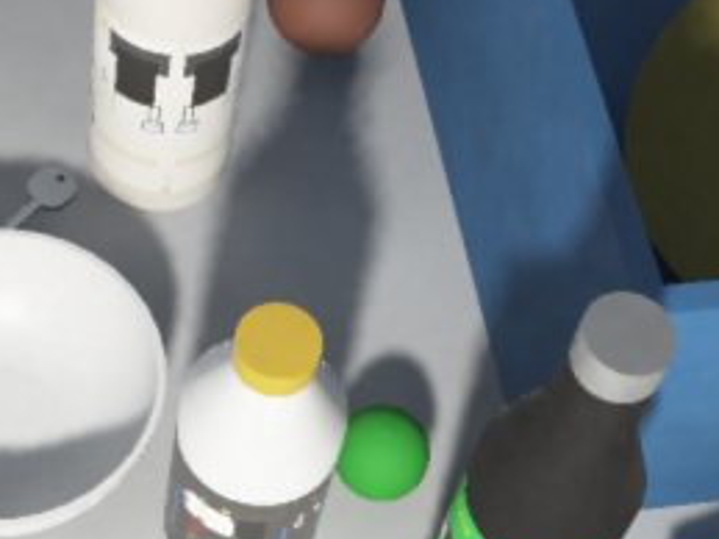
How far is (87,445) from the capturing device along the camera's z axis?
0.815m

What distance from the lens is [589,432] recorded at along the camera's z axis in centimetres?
63.7

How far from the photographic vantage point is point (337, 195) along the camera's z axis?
0.906m

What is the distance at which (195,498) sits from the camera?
73.1cm
